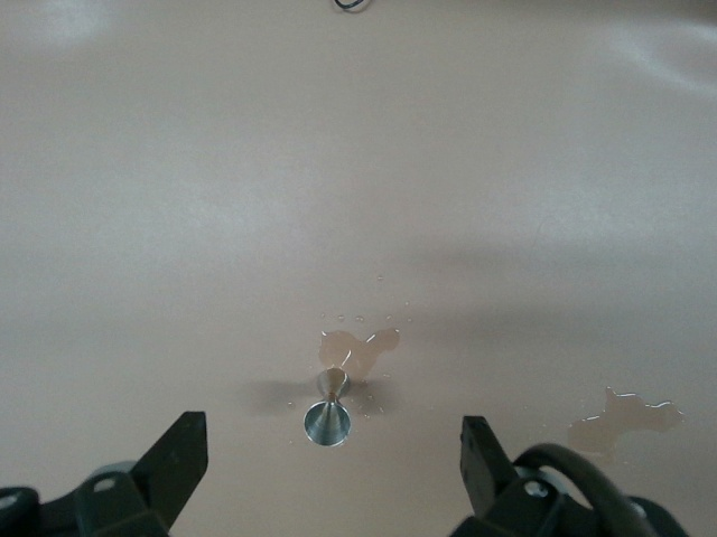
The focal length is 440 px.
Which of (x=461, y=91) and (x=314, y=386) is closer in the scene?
(x=461, y=91)

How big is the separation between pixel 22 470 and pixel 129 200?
38.2 cm

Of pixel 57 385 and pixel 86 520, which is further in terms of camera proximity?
pixel 57 385

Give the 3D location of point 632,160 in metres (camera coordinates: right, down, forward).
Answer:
(0.329, -0.137, 0.524)

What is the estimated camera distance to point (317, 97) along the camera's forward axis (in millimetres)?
512

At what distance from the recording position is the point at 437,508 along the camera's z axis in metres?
0.568

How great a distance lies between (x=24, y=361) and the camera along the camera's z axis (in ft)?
1.788

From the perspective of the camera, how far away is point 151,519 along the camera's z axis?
0.279 ft

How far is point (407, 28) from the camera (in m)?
0.505

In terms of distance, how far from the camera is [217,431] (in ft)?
1.824

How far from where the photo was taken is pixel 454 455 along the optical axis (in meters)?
0.560

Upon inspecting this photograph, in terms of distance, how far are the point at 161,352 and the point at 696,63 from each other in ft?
2.422

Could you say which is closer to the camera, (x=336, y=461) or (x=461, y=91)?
(x=461, y=91)

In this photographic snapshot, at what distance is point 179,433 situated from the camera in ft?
0.434

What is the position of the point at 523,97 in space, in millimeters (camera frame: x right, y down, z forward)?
(193, -209, 514)

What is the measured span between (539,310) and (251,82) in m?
0.447

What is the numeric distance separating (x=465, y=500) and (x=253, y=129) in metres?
0.543

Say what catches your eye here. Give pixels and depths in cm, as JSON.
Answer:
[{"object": "cup", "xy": [329, 416], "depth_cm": 44.5}]
